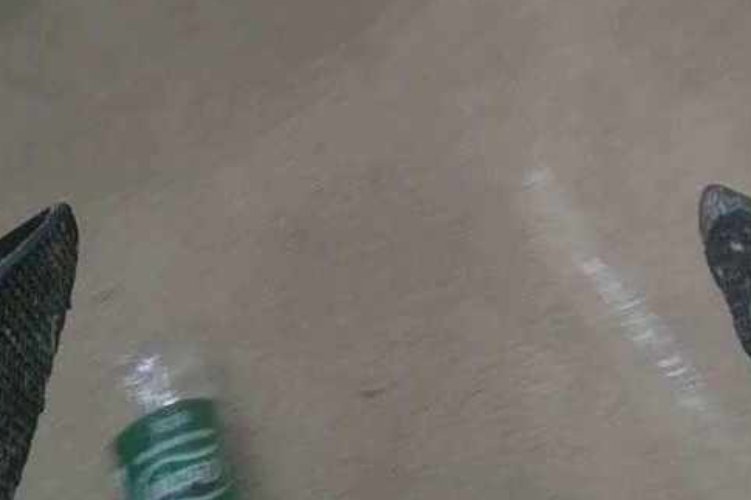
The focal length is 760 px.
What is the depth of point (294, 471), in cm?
47.8
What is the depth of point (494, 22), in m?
0.614
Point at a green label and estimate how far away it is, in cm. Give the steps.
Pixel: (171, 449)
Endpoints: (125, 496), (230, 473)
Size in the image = √((230 − 125)² + (496 − 473)²) = 107 px
Actual size ≈ 5.8 cm
Distance = focal length × actual size ÷ size in the image = 760 × 5.8 ÷ 107 = 41.2 cm
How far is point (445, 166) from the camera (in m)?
0.563
